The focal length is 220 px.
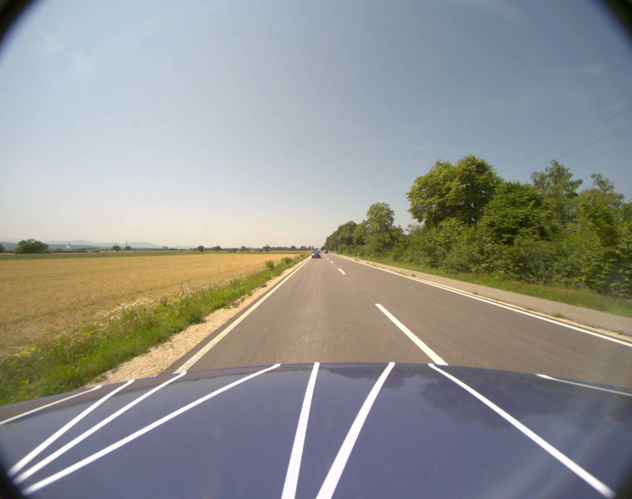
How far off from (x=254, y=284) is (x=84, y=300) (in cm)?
635

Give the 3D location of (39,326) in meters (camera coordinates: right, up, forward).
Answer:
(-6.97, -1.87, 5.57)

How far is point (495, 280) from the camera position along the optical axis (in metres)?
11.6

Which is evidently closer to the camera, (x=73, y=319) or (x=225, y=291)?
(x=73, y=319)

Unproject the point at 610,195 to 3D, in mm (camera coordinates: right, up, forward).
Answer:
(31571, 6057, 23876)

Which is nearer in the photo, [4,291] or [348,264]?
[4,291]

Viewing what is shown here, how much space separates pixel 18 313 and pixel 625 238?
730 inches

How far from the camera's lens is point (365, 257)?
42489 mm

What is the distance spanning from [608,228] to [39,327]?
16485mm

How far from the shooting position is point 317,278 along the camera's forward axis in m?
12.8

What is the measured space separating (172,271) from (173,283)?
849 cm

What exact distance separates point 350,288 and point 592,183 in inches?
1417

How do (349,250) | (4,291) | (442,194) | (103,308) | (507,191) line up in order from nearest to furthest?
(103,308)
(4,291)
(507,191)
(442,194)
(349,250)

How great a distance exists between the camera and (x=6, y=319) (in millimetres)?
6108

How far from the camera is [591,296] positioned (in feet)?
24.8

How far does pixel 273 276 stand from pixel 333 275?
4.09 m

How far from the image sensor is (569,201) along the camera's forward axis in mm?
28560

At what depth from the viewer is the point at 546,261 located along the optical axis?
9387 mm

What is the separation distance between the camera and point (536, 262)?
997 centimetres

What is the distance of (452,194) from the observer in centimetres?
1786

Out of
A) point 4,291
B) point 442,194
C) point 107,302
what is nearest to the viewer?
point 107,302

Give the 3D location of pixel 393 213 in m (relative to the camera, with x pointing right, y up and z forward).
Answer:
(16.90, 8.48, 49.46)
